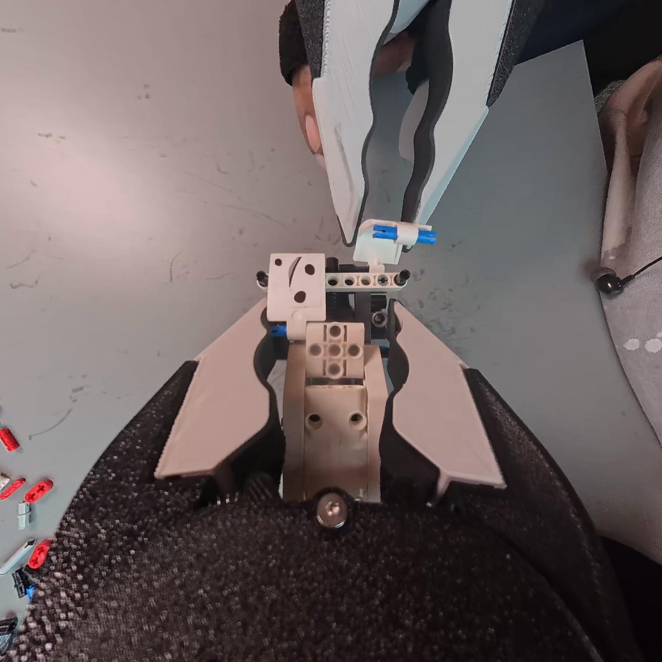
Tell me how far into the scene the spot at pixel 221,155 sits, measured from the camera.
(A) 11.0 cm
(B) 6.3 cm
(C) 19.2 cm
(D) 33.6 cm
(C)
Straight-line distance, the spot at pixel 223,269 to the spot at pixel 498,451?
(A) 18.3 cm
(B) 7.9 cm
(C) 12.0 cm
(A)
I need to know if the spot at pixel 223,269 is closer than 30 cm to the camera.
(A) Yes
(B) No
(A)
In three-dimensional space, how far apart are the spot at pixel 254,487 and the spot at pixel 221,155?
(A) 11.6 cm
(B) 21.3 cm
(B)
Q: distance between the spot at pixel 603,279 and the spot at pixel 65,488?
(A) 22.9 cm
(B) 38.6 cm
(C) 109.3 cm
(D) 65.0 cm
(B)
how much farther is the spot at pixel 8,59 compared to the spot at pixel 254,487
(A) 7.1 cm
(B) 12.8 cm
(B)
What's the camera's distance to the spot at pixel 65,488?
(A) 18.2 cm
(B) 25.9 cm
(A)
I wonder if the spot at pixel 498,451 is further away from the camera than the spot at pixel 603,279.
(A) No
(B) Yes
(A)
